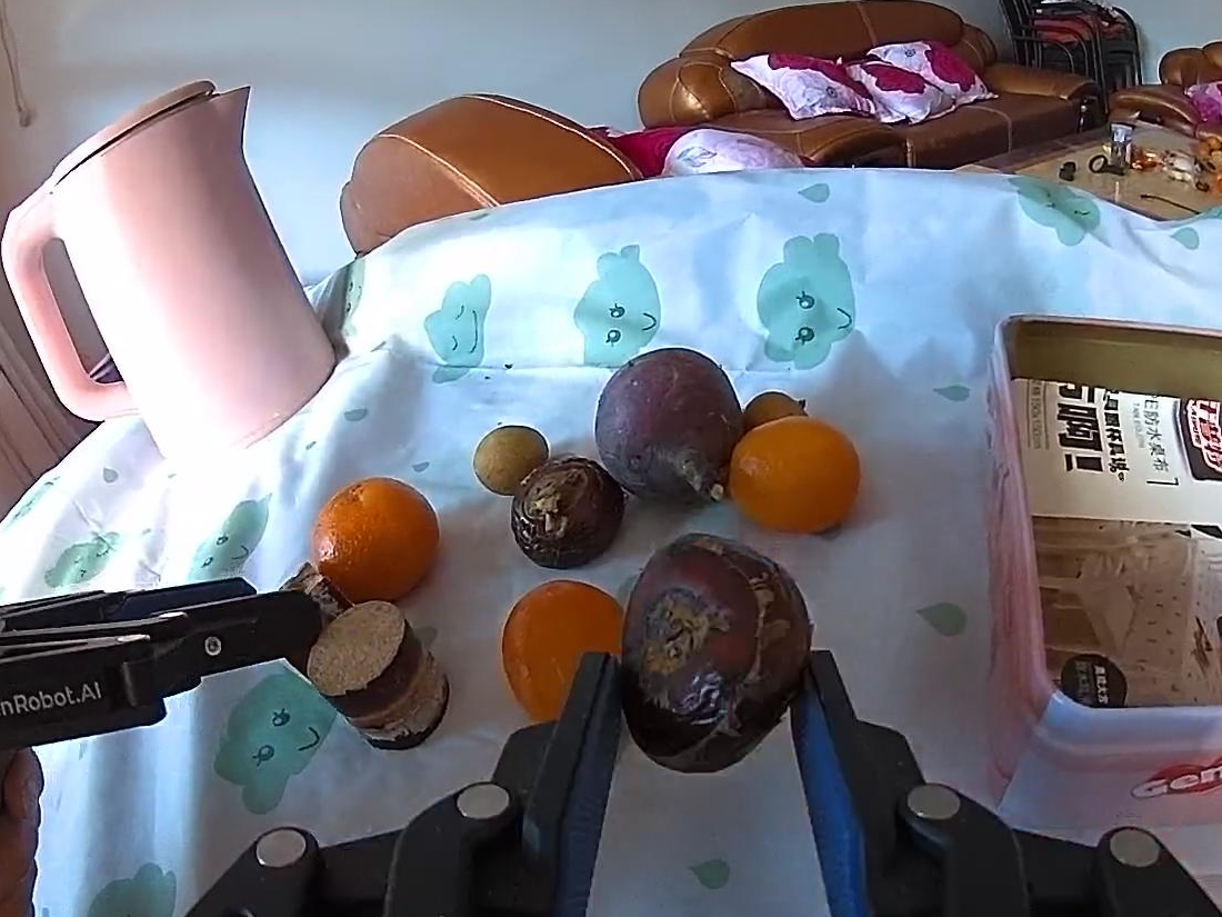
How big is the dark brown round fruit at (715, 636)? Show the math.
True span ~ 4.0 cm
Endpoints: (674, 771), (744, 544)
Span in pixels = sqrt((744 - 674)**2 + (771 - 544)**2) = 238 px
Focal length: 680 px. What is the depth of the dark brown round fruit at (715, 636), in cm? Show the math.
Depth = focal length * true span / span in pixels = 680 * 4.0 / 238 = 11.4 cm
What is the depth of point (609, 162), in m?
1.11
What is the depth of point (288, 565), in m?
0.24
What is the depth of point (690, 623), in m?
0.11
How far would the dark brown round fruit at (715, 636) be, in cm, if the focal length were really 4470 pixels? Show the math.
Depth = focal length * true span / span in pixels = 4470 * 4.0 / 238 = 75.1 cm
